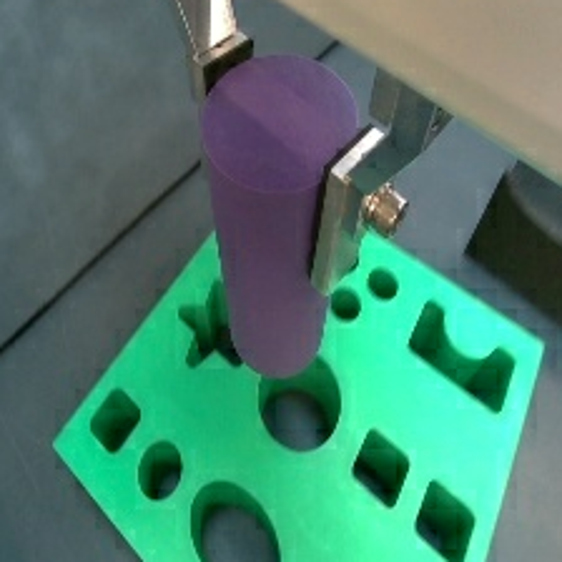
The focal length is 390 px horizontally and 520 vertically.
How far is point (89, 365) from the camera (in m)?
0.321
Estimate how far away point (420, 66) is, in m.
0.063
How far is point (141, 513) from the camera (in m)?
0.224
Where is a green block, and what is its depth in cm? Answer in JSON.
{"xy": [425, 392], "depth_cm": 24.8}
